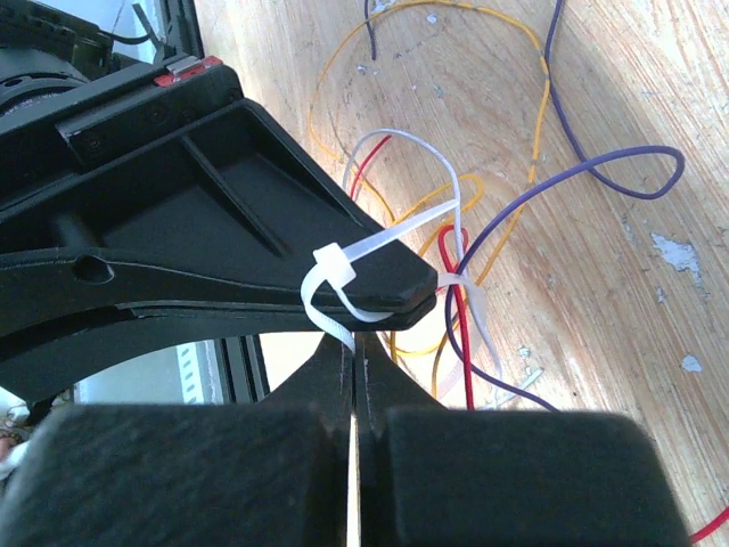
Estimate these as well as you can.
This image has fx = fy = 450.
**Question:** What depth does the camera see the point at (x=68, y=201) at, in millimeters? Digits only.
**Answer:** 108

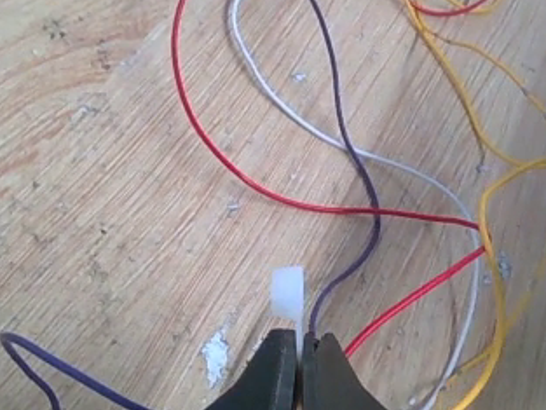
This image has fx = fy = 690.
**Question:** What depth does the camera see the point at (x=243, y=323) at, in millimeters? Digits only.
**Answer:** 214

